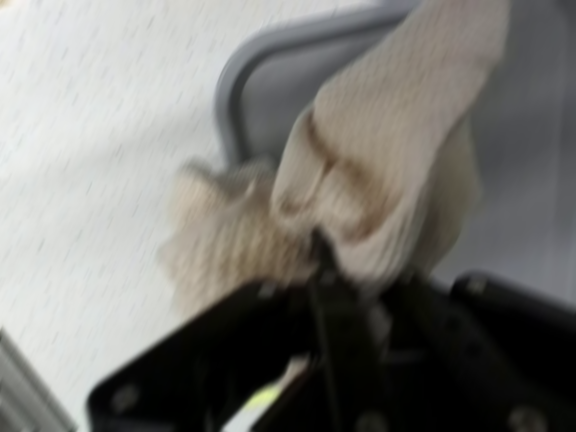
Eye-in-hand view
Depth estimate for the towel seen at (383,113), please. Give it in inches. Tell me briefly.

Close to 6.0 in.

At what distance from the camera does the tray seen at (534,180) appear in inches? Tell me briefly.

It's about 15.7 in away.

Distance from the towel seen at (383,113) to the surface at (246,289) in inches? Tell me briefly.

I get 3.1 in.

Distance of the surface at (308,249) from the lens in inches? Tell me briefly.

Roughly 6.4 in from the viewpoint.

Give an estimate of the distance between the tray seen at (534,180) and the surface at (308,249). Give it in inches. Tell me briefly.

Just about 12.4 in.

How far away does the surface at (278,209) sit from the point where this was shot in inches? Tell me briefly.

6.3 in or so.

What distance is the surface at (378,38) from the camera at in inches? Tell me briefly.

The surface at (378,38) sits about 12.8 in away.

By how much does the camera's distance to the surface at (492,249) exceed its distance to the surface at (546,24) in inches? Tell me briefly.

It's 3.0 in farther away.

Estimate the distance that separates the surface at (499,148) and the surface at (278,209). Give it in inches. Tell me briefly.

Around 11.5 in.

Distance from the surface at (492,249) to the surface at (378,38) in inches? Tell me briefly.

Looks like 8.9 in.

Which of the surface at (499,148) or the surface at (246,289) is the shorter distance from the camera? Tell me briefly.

It's the surface at (246,289).

